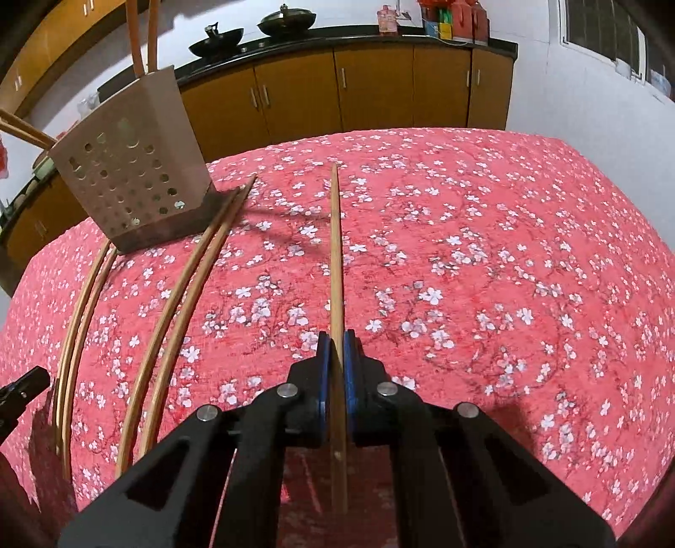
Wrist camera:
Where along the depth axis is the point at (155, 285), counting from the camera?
0.172 metres.
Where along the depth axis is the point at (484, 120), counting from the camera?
1.273 metres.
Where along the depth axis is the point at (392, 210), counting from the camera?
0.195 metres.
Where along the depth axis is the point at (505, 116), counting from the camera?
1.252 metres.
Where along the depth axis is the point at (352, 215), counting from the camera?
0.195 metres.
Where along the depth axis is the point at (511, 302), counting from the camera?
0.132 metres.
